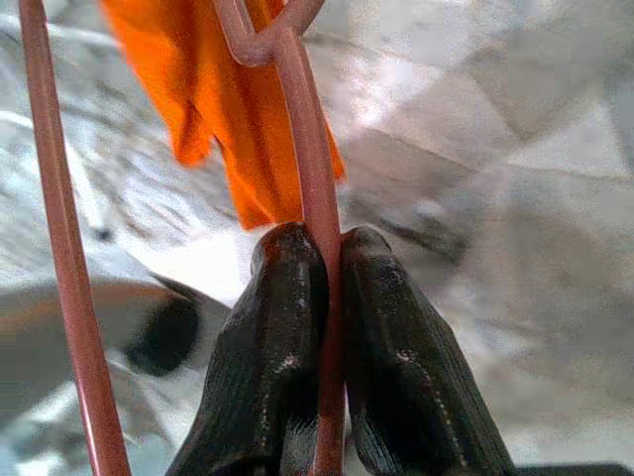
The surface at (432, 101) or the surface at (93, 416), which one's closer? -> the surface at (93, 416)
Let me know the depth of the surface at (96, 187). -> 1.02 m
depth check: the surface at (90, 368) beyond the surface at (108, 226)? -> no
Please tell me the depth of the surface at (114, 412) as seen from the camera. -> 0.12 m
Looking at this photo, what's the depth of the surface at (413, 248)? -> 0.70 m
